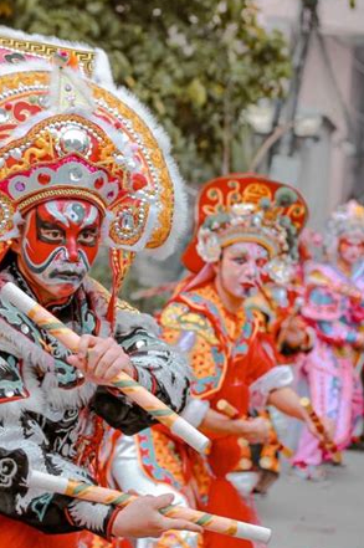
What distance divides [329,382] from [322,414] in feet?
0.89

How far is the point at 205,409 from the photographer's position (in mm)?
5199

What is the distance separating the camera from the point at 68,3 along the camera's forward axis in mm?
9967

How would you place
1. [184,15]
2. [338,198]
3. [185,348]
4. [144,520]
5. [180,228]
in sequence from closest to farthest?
[144,520]
[180,228]
[185,348]
[184,15]
[338,198]

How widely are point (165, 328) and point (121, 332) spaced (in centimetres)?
194

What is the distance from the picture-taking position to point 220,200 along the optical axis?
6249 millimetres

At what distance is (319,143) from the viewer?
22.2 m

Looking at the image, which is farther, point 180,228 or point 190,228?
point 190,228

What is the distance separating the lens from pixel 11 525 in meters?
3.08

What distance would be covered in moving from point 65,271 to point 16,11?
6.85 m

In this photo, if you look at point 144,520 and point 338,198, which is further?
point 338,198

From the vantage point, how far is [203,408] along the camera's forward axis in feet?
17.0

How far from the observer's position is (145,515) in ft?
9.38

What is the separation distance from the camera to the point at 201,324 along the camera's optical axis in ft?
17.9

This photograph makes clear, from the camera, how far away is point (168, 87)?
983cm

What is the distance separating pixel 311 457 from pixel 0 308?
24.6 feet

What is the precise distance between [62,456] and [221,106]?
24.9ft

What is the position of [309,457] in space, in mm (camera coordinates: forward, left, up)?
(10426, -991, -1424)

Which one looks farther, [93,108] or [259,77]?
[259,77]

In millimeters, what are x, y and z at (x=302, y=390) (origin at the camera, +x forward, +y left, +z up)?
(10690, -956, -927)

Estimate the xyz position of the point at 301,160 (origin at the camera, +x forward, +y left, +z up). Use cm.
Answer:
(2085, -184, 174)

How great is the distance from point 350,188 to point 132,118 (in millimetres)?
22486

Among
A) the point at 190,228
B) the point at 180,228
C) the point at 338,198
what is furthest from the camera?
the point at 338,198
